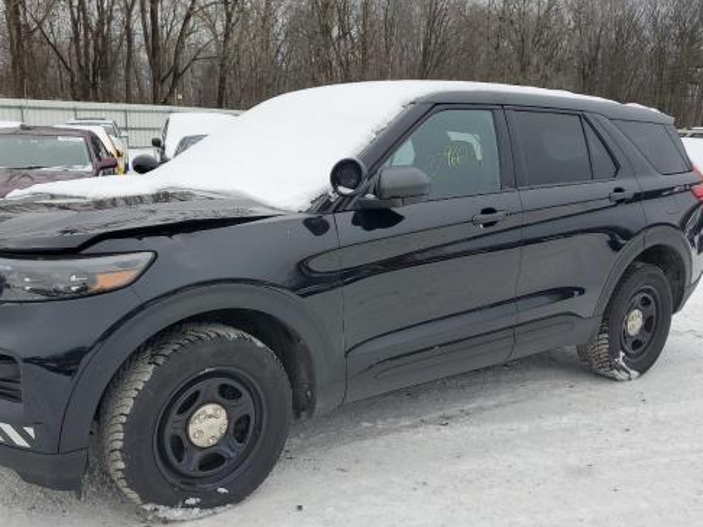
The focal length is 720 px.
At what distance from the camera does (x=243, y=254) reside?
9.03 ft

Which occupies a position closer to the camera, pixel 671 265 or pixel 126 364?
pixel 126 364

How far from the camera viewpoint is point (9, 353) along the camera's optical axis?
2348 millimetres

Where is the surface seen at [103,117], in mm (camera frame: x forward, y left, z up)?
(27534, 9531, 5574)

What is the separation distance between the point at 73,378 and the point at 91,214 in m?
0.68

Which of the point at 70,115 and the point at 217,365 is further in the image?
the point at 70,115

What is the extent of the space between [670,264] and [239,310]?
319cm

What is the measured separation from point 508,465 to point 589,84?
51.9 metres

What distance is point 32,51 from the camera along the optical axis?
32926 millimetres

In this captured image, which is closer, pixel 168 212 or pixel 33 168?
pixel 168 212

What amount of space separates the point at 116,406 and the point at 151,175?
5.44 ft

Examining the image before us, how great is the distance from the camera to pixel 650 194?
4480 millimetres

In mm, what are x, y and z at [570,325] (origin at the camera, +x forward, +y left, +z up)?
(4083, -1228, -347)

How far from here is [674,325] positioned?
611 centimetres

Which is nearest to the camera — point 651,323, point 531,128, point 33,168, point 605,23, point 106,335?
point 106,335

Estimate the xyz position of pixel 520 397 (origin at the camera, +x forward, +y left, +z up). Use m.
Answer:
(4.27, -1.00, -0.79)

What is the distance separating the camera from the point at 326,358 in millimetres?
3002

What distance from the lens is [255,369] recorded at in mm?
2802

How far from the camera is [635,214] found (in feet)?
14.3

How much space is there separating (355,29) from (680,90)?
2557 centimetres

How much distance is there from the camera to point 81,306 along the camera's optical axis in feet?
7.91

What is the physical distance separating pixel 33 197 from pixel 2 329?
1.14 metres

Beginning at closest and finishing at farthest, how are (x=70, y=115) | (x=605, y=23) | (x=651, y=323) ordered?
(x=651, y=323)
(x=70, y=115)
(x=605, y=23)
